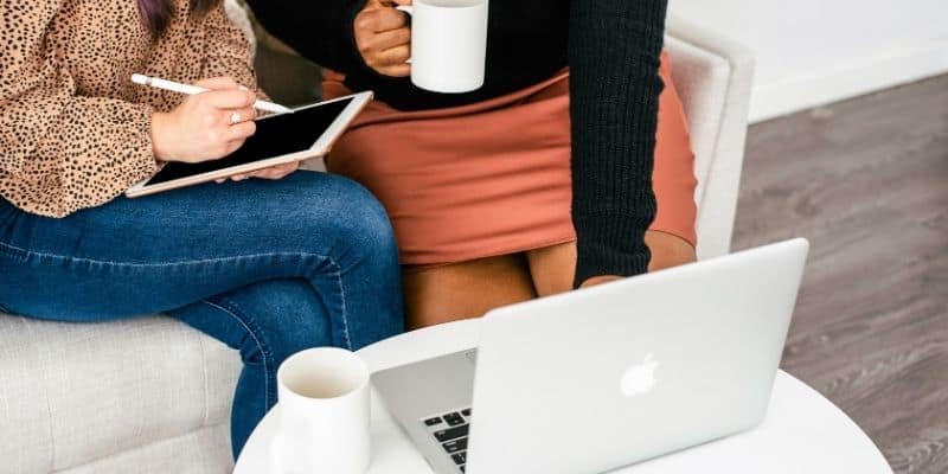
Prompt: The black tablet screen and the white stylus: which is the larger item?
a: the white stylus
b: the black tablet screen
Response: b

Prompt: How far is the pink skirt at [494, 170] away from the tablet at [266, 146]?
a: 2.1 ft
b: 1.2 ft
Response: b

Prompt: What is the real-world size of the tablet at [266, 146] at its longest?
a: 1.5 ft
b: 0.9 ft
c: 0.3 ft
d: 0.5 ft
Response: b

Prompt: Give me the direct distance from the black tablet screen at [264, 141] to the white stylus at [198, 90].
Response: 0.3 ft

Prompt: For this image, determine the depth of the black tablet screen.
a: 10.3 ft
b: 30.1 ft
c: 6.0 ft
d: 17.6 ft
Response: c

